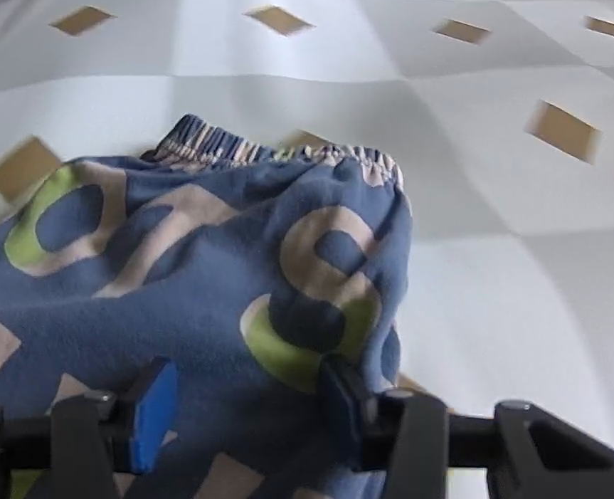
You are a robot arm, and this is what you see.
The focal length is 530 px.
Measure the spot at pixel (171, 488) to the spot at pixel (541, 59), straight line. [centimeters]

42.3 centimeters

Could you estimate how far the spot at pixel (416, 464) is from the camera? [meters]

0.074 meters

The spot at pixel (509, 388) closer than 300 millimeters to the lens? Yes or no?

Yes

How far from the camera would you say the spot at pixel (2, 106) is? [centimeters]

31.9 centimeters

